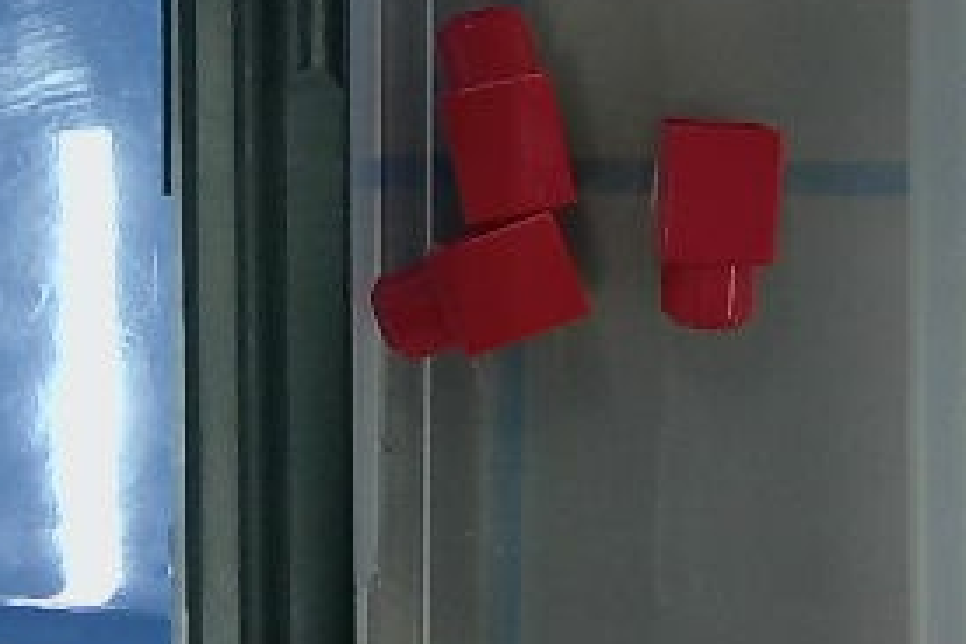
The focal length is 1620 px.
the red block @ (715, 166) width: 1.3 inches
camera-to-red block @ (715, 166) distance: 17.4 inches
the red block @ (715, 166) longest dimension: 2.2 inches
